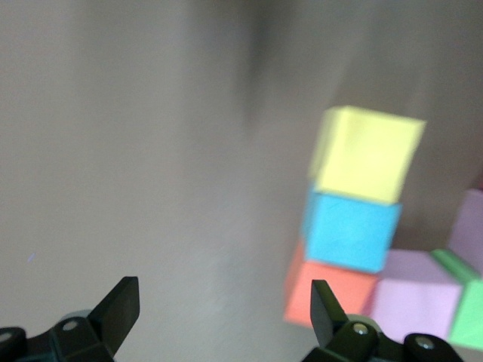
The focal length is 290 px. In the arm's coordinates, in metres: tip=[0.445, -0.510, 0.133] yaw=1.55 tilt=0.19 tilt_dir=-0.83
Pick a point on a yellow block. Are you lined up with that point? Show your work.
Yellow block: at (367, 155)
Going straight down, the gripper lands at: (252, 215)
Gap right in the image ≈ 0.092 m
Gap up in the image ≈ 0.069 m
Image right, in the arm's axes = (cos(yaw), sin(yaw)) = (cos(1.55), sin(1.55)) = (0.021, 1.000)
Image up, in the arm's axes = (-sin(yaw), cos(yaw)) = (-1.000, 0.021)
Move = gap right × image right + gap up × image up = 0.092 × (0.021, 1.000) + 0.069 × (-1.000, 0.021) = (-0.067, 0.093) m
Target = tip + move = (0.445, -0.510) + (-0.067, 0.093) = (0.378, -0.417) m
Length of the move = √((-0.067)² + 0.093²) = 0.115 m
Lined up (within 0.02 m)? 0.115 ≥ 0.02, so no
